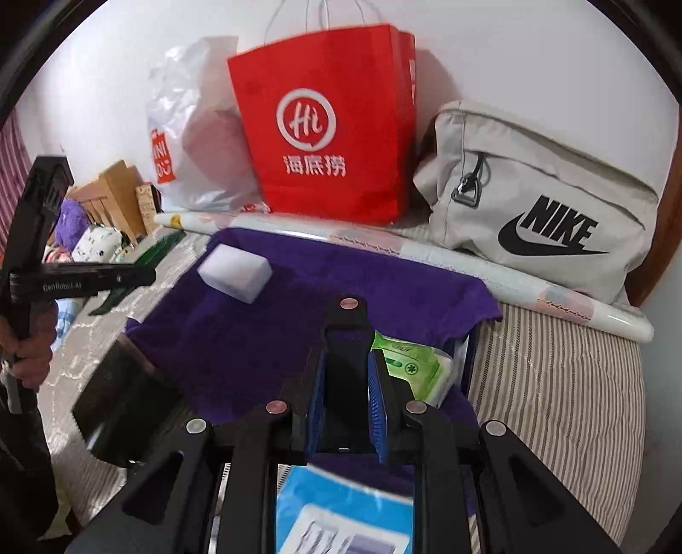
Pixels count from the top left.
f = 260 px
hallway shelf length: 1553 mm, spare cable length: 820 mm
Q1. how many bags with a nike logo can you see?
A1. there's just one.

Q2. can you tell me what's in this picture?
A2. a dark gripper reaches over a purple cloth with a white block and a green packet on it, with a red shopping bag, a white plastic bag, a long roll and a beige nike bag behind, and someone's hand holding another dark device on the left.

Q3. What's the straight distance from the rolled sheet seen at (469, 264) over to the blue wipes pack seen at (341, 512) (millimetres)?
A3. 246

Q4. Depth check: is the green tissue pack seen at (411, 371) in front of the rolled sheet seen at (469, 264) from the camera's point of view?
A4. Yes.

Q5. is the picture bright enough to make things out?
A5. yes, it's lit well enough to see most things, though the gripper looks quite dark.

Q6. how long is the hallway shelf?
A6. 1553 mm

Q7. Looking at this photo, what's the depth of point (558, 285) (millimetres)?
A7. 223

